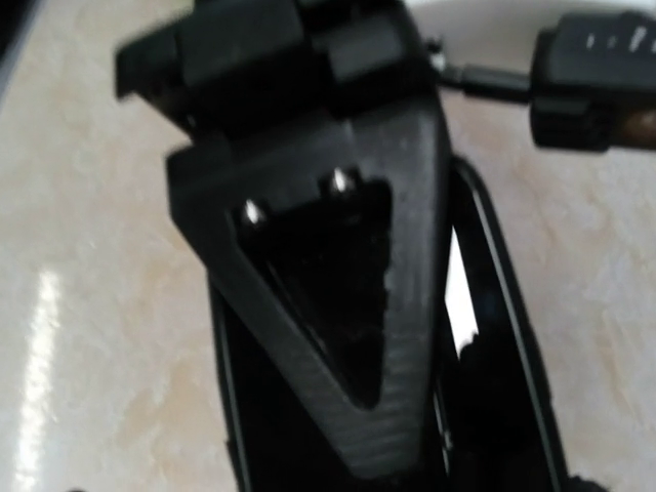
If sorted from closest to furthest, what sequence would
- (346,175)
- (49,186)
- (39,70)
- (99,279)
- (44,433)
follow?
(346,175), (44,433), (99,279), (49,186), (39,70)

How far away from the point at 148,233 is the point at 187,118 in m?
0.167

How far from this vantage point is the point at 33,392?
0.221 meters

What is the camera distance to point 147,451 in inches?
8.65

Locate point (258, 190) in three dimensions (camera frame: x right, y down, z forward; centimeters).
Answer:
(-1.4, -1.2, 11.4)

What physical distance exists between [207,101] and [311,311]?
0.054 meters

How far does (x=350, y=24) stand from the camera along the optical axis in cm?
9.8

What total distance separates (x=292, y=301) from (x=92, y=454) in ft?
0.508

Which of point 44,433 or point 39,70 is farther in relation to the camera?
point 39,70

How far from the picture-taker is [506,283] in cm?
11.2

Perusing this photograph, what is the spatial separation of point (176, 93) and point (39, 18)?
0.327m

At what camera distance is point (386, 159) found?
0.107 m

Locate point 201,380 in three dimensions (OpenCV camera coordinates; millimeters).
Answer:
(-58, 64, 241)

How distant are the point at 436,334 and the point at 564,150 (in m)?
0.068

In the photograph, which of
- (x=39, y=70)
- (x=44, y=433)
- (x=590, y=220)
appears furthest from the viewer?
(x=590, y=220)

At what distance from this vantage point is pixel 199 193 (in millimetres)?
117

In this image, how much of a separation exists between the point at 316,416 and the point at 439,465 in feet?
0.098

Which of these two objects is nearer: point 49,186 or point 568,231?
point 49,186

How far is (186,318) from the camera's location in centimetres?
25.5

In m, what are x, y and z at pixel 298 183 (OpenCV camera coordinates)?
(-0.005, -0.013, 0.112)

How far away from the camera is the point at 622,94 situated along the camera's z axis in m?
0.109

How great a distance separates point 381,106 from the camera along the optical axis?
0.108 metres

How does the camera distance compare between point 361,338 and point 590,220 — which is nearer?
point 361,338
